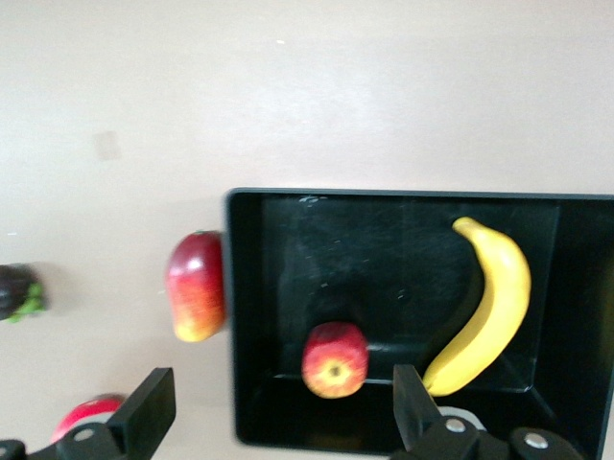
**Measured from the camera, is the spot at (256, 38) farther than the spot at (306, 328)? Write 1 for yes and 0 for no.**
0

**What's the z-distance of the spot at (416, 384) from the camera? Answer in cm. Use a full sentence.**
The spot at (416, 384) appears at a camera distance of 13.1 cm.

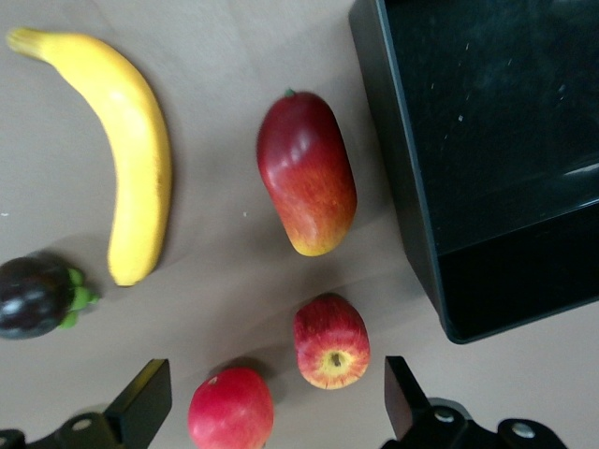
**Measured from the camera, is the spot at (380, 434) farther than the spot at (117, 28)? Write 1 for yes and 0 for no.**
1

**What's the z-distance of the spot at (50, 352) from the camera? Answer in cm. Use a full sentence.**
The spot at (50, 352) appears at a camera distance of 33.6 cm.

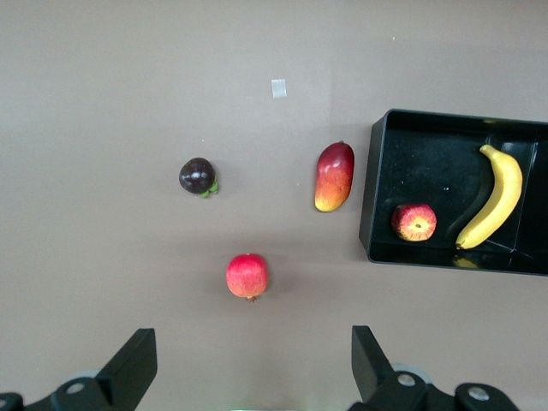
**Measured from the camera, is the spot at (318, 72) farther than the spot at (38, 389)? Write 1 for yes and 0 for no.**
0

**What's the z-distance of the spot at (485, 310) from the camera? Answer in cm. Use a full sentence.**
The spot at (485, 310) appears at a camera distance of 64.9 cm.

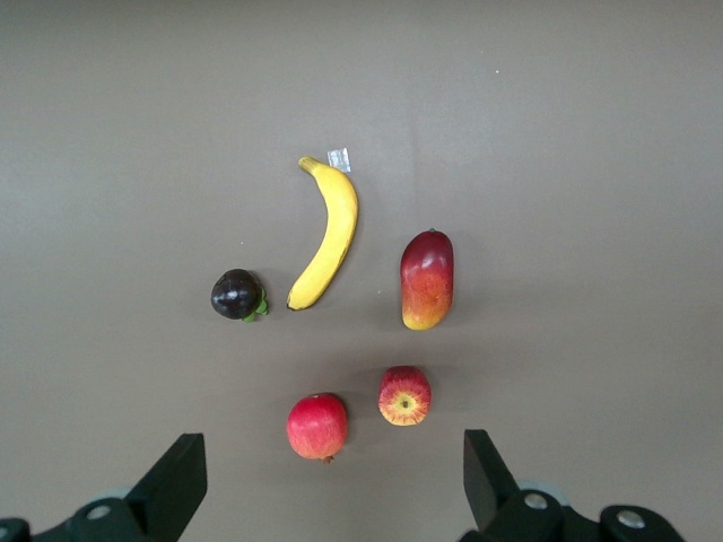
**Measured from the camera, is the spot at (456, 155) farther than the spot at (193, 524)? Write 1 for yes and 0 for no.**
0

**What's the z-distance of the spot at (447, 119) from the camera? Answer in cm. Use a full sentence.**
The spot at (447, 119) appears at a camera distance of 52.6 cm.

